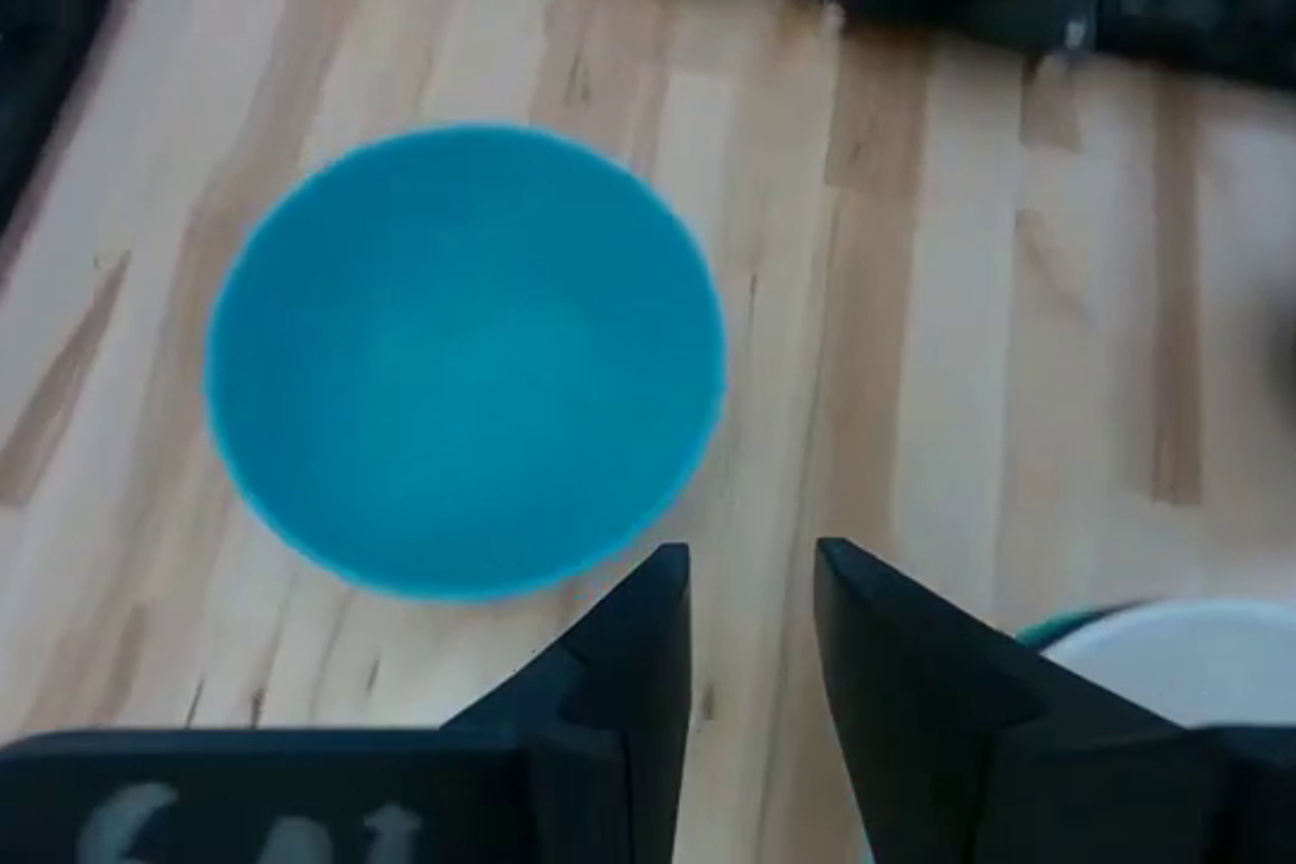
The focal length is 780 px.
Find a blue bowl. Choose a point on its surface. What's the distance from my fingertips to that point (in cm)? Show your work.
Where the fingertips would meet: pixel (748, 576), depth ≈ 11.0 cm
Blue bowl: pixel (464, 349), depth ≈ 29.3 cm
Forward = object depth − fingertip depth = 29.3 − 11.0 = 18.3 cm
Right of the fingertips ≈ -9.0 cm
Down from the fingertips ≈ -5.3 cm
Straight-line distance = √(forward² + right² + down²) = √(18.3² + (-9.0)² + (-5.3)²) = 21.1 cm
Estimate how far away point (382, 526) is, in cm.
24.7
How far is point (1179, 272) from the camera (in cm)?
34.3
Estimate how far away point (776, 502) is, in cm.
30.0
